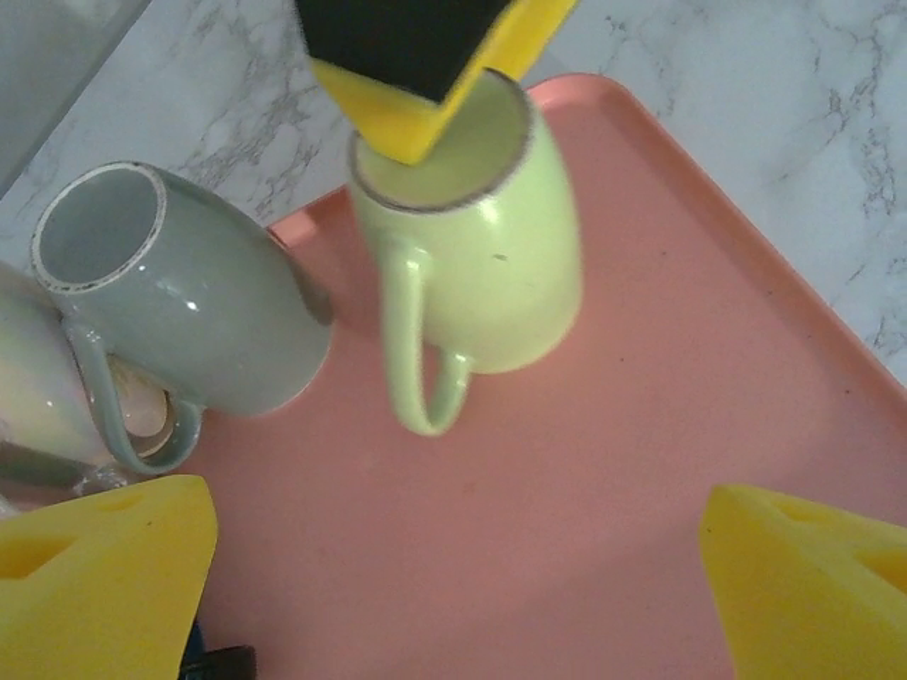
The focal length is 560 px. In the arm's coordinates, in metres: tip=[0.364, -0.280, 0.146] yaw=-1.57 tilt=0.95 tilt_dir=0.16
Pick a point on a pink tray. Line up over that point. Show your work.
Pink tray: at (520, 544)
Going straight down, the gripper lands at: (531, 551)
Error right in the image ~ -0.004 m
Error up in the image ~ 0.003 m
Image right, in the arm's axes = (cos(yaw), sin(yaw)) = (cos(-1.57), sin(-1.57)) = (0.001, -1.000)
Image up, in the arm's axes = (-sin(yaw), cos(yaw)) = (1.000, 0.001)
Move = error right * image right + error up * image up = -0.004 * (0.001, -1.000) + 0.003 * (1.000, 0.001) = (0.003, 0.004) m
Target = tip + move = (0.364, -0.280) + (0.003, 0.004) = (0.367, -0.276) m
Distance to move = sqrt(0.003**2 + 0.004**2) = 0.005 m
Lined up before the move (within 0.02 m)? 0.005 < 0.02, so yes
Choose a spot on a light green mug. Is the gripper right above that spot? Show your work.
Light green mug: at (471, 230)
Going straight down, the gripper lands at: (531, 551)
Error right in the image ~ -0.005 m
Error up in the image ~ 0.083 m
Image right, in the arm's axes = (cos(yaw), sin(yaw)) = (cos(-1.57), sin(-1.57)) = (0.001, -1.000)
Image up, in the arm's axes = (-sin(yaw), cos(yaw)) = (1.000, 0.001)
Move = error right * image right + error up * image up = -0.005 * (0.001, -1.000) + 0.083 * (1.000, 0.001) = (0.083, 0.005) m
Target = tip + move = (0.364, -0.280) + (0.083, 0.005) = (0.447, -0.275) m
Distance to move = sqrt(0.083**2 + 0.005**2) = 0.083 m
Lined up (within 0.02 m)? 0.083 >= 0.02, so no
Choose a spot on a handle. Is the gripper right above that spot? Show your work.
Handle: at (87, 343)
Going straight down, the gripper lands at: (531, 551)
Error right in the image ~ -0.140 m
Error up in the image ~ 0.061 m
Image right, in the arm's axes = (cos(yaw), sin(yaw)) = (cos(-1.57), sin(-1.57)) = (0.001, -1.000)
Image up, in the arm's axes = (-sin(yaw), cos(yaw)) = (1.000, 0.001)
Move = error right * image right + error up * image up = -0.140 * (0.001, -1.000) + 0.061 * (1.000, 0.001) = (0.061, 0.140) m
Target = tip + move = (0.364, -0.280) + (0.061, 0.140) = (0.425, -0.140) m
Distance to move = sqrt(0.061**2 + 0.140**2) = 0.153 m
Lined up (within 0.02 m)? 0.153 >= 0.02, so no
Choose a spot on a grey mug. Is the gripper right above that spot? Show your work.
Grey mug: at (165, 282)
Going straight down, the gripper lands at: (531, 551)
Error right in the image ~ -0.108 m
Error up in the image ~ 0.077 m
Image right, in the arm's axes = (cos(yaw), sin(yaw)) = (cos(-1.57), sin(-1.57)) = (0.001, -1.000)
Image up, in the arm's axes = (-sin(yaw), cos(yaw)) = (1.000, 0.001)
Move = error right * image right + error up * image up = -0.108 * (0.001, -1.000) + 0.077 * (1.000, 0.001) = (0.077, 0.108) m
Target = tip + move = (0.364, -0.280) + (0.077, 0.108) = (0.441, -0.172) m
Distance to move = sqrt(0.077**2 + 0.108**2) = 0.133 m
Lined up (within 0.02 m)? 0.133 >= 0.02, so no
